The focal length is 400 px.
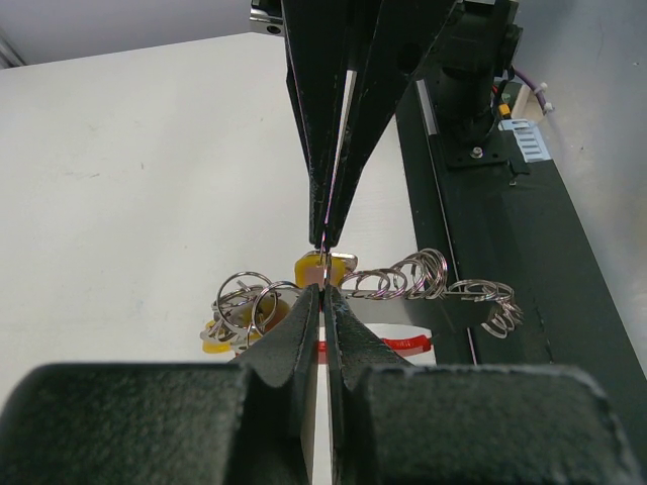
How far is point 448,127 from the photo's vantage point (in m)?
0.48

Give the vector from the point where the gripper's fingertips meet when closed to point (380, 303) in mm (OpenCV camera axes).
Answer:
(24, 5, 14)

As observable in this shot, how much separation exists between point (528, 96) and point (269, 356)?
0.55m

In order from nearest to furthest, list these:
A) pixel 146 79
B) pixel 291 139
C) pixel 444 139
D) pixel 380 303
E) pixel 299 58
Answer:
pixel 299 58 < pixel 380 303 < pixel 444 139 < pixel 291 139 < pixel 146 79

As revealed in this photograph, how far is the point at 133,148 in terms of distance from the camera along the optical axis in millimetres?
560

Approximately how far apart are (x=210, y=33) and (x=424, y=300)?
73.7cm

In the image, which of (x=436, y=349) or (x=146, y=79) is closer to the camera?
(x=436, y=349)

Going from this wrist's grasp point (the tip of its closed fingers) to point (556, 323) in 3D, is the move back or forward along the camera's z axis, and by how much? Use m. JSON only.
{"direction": "forward", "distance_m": 0.203}

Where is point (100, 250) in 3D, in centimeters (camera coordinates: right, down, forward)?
(-26.9, 0.2, 47.1)

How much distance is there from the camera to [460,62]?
0.41 m

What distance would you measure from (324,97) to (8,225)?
0.57 meters

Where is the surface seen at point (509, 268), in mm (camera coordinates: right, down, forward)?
(179, 19, 387)

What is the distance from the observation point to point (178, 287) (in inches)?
16.91

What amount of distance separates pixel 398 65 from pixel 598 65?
0.55m

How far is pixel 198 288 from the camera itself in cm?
42.5

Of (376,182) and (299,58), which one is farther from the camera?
(376,182)

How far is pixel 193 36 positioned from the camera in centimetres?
72.5

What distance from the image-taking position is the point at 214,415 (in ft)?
0.11

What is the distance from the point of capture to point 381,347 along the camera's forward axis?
0.09 m

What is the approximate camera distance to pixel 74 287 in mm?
447

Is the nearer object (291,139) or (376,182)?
(376,182)

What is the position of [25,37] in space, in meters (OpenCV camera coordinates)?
(-0.556, -0.390, 0.728)

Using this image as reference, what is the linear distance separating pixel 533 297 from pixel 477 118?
0.23 m

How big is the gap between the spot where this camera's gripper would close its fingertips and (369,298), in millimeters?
24

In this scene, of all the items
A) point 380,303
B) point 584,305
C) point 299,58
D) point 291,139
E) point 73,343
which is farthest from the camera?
point 291,139

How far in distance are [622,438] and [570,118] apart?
0.55 m

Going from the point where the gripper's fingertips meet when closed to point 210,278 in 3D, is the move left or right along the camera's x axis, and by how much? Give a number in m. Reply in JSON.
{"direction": "left", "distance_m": 0.123}
